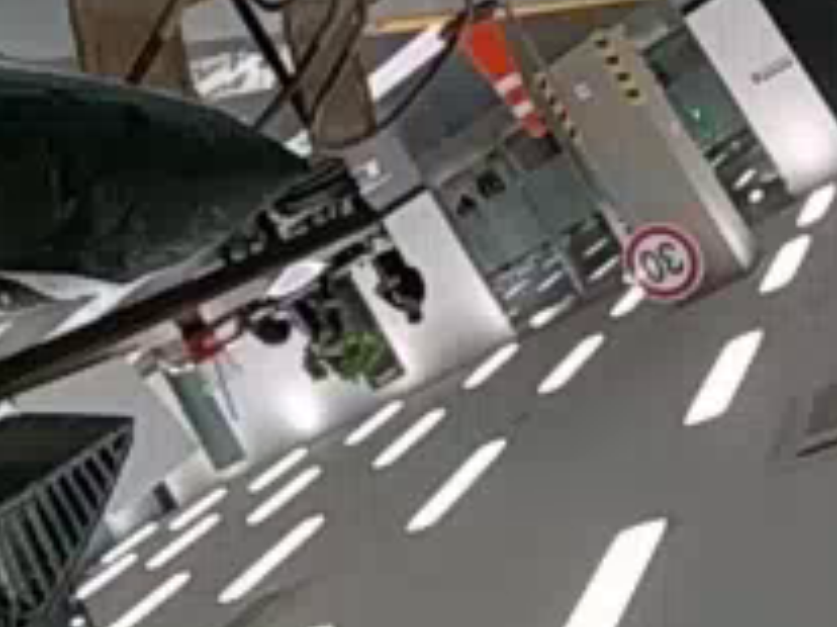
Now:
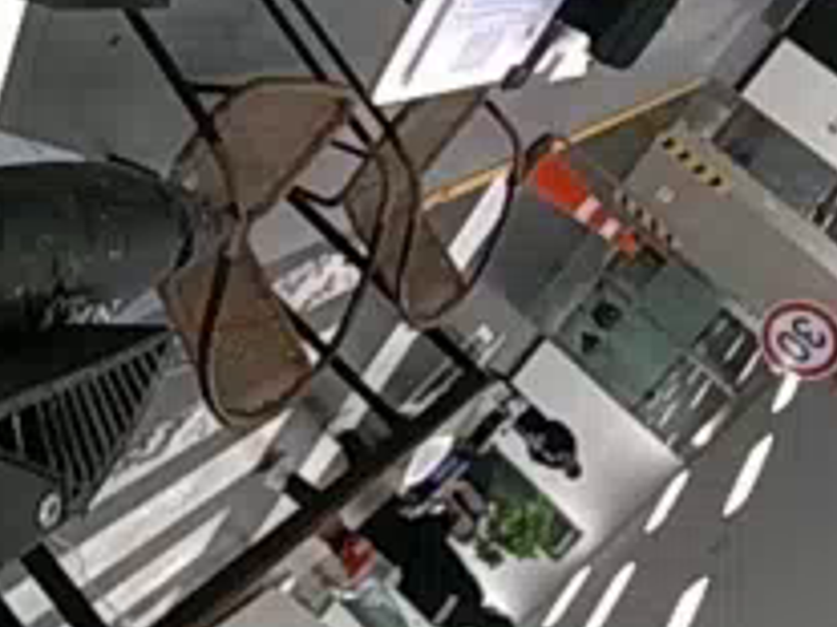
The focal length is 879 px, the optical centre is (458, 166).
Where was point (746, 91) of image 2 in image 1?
[690, 16]
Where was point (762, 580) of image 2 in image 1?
[553, 455]
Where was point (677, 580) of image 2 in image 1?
[478, 434]
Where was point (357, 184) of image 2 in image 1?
out of view
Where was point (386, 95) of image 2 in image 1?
out of view
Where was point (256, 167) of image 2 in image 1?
out of view
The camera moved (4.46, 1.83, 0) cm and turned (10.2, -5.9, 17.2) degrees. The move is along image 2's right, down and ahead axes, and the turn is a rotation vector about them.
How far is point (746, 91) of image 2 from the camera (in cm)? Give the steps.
Match in image 1: (690, 16)
Lens distortion: small
Corrected for the turn = (690, 16) rotated by (-10.2, 5.9, -17.2) degrees = (750, 94)
Disparity in x = 750 - 746 = 4 px, too small to triangulate
Depth by eye: about 1002.9 cm
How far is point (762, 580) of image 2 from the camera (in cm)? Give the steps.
Match in image 1: (553, 455)
Lens distortion: small
Corrected for the turn = (553, 455) rotated by (-10.2, 5.9, -17.2) degrees = (771, 587)
Disparity in x = 771 - 762 = 9 px, too small to triangulate
Depth by eye: about 532.3 cm
